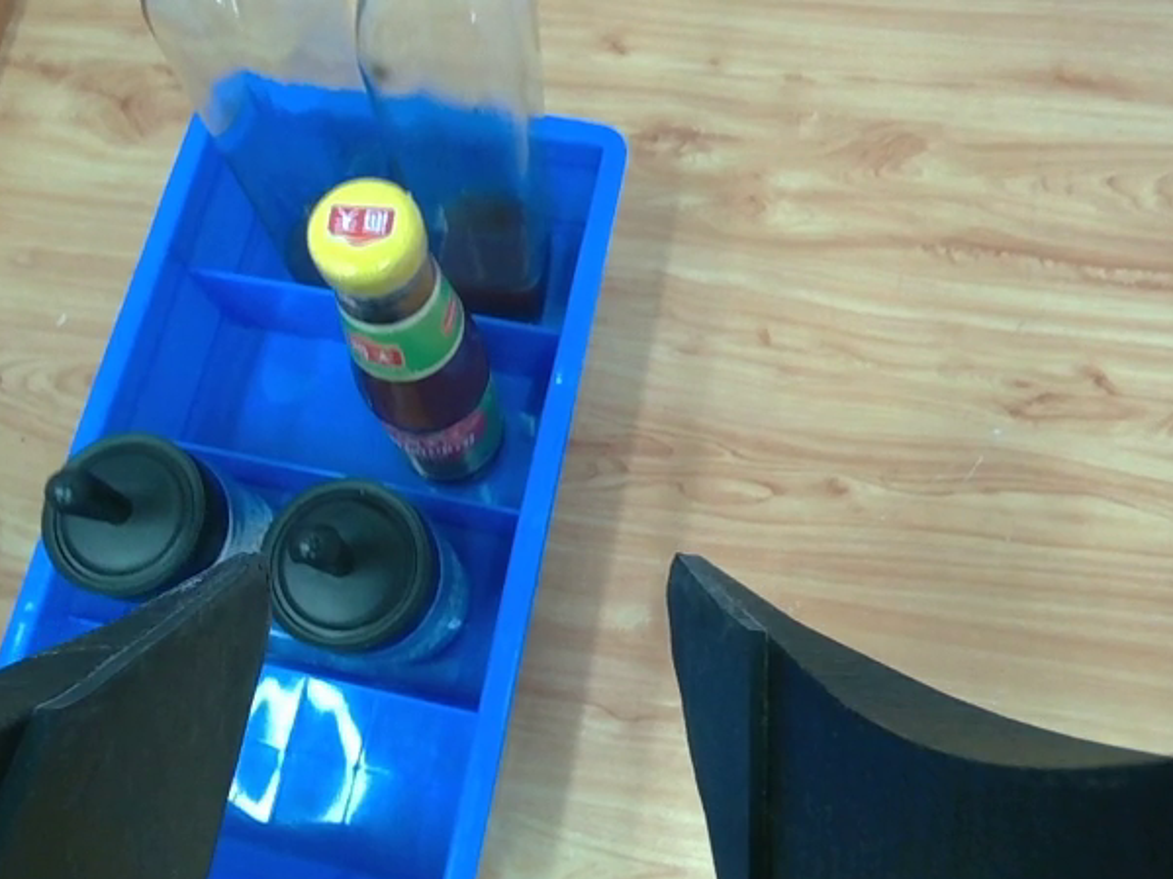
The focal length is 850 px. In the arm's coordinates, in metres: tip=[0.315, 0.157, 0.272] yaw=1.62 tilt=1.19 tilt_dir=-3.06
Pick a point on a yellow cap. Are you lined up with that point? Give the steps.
Yellow cap: at (365, 233)
Spot straight below the gripper: (521, 662)
Offset right in the picture ≈ -0.037 m
Offset up in the picture ≈ 0.107 m
Picture right, in the arm's axes = (cos(yaw), sin(yaw)) = (cos(1.62), sin(1.62)) = (-0.049, 0.999)
Picture up, in the arm's axes = (-sin(yaw), cos(yaw)) = (-0.999, -0.049)
Move = offset right × picture right + offset up × picture up = -0.037 × (-0.049, 0.999) + 0.107 × (-0.999, -0.049) = (-0.105, -0.042) m
New position = tip + move = (0.315, 0.157) + (-0.105, -0.042) = (0.210, 0.115) m
Distance to move = √((-0.105)² + (-0.042)²) = 0.113 m
Lined up (within 0.02 m)? 0.113 ≥ 0.02, so no
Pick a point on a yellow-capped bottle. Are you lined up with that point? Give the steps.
Yellow-capped bottle: at (412, 333)
Spot straight below the gripper: (521, 662)
Offset right in the picture ≈ -0.030 m
Offset up in the picture ≈ 0.097 m
Picture right, in the arm's axes = (cos(yaw), sin(yaw)) = (cos(1.62), sin(1.62)) = (-0.049, 0.999)
Picture up, in the arm's axes = (-sin(yaw), cos(yaw)) = (-0.999, -0.049)
Move = offset right × picture right + offset up × picture up = -0.030 × (-0.049, 0.999) + 0.097 × (-0.999, -0.049) = (-0.095, -0.035) m
New position = tip + move = (0.315, 0.157) + (-0.095, -0.035) = (0.220, 0.122) m
Distance to move = √((-0.095)² + (-0.035)²) = 0.101 m
Lined up (within 0.02 m)? 0.101 ≥ 0.02, so no
